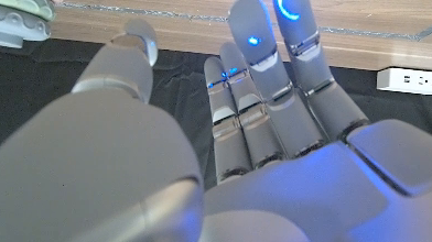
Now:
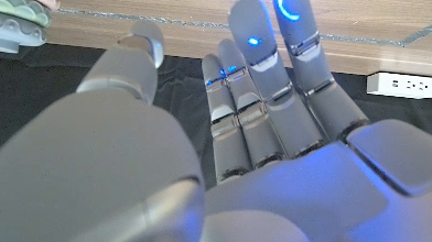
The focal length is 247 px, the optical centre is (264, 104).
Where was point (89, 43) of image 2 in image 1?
[95, 38]
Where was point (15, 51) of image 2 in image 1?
[19, 45]
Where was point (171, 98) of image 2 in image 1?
[177, 94]
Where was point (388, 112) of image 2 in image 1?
[397, 109]
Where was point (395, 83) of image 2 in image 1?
[406, 78]
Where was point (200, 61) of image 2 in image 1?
[204, 59]
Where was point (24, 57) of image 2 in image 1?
[33, 52]
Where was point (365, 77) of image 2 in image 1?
[375, 73]
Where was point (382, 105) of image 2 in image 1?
[393, 101]
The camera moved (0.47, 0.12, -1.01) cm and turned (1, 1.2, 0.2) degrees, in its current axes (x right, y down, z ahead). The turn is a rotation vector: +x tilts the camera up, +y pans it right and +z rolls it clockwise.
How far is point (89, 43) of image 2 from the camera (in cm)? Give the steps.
In image 1: (95, 38)
Lens distortion: small, but non-square pixels can throw off triangulation
Depth ≈ 60.8 cm
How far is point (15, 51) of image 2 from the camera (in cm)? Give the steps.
In image 1: (19, 45)
Lens distortion: small, but non-square pixels can throw off triangulation
Depth ≈ 22.1 cm
